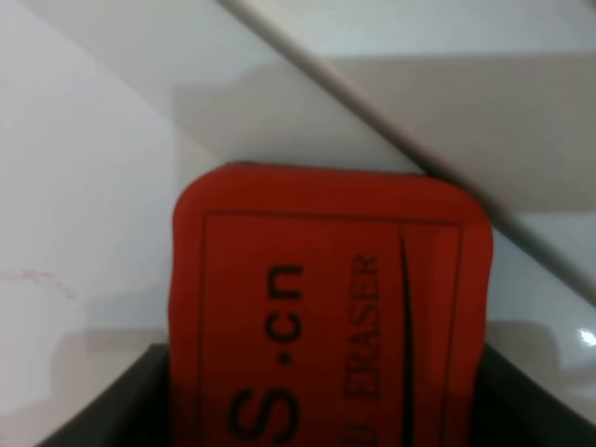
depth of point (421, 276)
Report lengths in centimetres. 9.7 centimetres
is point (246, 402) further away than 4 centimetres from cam Yes
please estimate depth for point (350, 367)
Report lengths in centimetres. 9.8 centimetres
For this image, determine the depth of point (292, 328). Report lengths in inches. 3.8 inches
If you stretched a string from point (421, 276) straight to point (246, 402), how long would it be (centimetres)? 3.7 centimetres
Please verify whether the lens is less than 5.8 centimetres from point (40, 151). No
